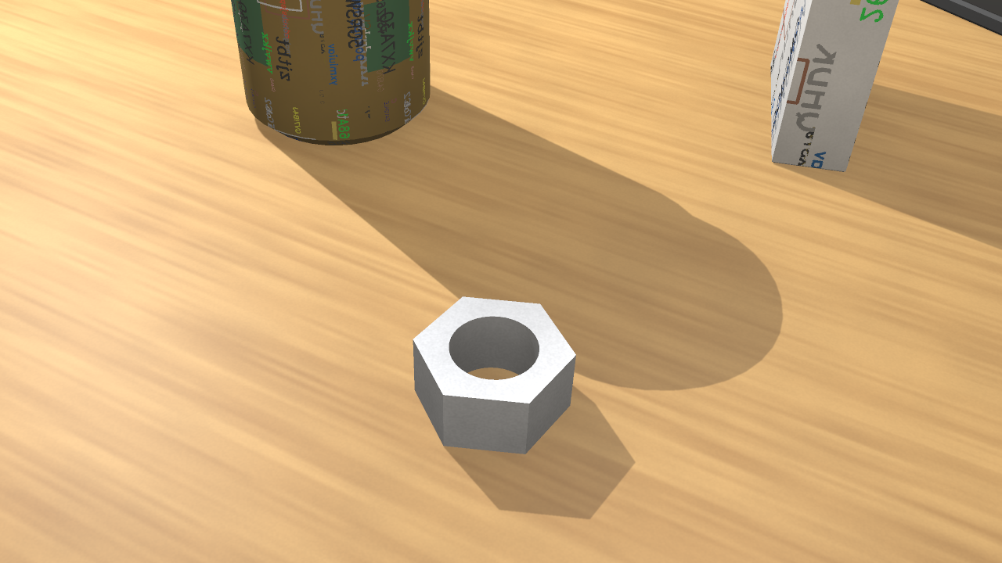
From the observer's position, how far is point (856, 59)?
347 millimetres

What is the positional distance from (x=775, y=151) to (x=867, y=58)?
0.048 m

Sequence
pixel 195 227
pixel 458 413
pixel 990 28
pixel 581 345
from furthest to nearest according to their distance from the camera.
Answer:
pixel 990 28 > pixel 195 227 > pixel 581 345 > pixel 458 413

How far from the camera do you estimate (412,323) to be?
306 millimetres

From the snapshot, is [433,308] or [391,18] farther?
[391,18]

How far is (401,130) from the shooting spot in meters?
0.389

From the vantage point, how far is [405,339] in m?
0.300

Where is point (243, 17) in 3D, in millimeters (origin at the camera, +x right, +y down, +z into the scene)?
(-91, -93, 353)

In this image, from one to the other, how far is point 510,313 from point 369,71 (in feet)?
0.406

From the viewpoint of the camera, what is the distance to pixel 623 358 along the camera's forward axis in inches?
11.71

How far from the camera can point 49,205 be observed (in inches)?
13.58

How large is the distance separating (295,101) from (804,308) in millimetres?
191

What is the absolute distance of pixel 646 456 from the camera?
0.269 metres

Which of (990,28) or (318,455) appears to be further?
(990,28)

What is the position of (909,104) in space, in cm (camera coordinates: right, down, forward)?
(17.1, -7.4, 41.8)

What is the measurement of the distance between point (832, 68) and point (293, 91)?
191mm

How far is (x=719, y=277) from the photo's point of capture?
1.074ft

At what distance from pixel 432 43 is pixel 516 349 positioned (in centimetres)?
20.6

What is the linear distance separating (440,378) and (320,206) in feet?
0.374

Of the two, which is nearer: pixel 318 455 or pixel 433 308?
pixel 318 455

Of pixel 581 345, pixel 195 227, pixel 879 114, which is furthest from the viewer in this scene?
pixel 879 114

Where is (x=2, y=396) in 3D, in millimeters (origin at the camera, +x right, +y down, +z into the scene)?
(-139, 32, 278)

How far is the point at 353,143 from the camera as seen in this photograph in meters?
0.379
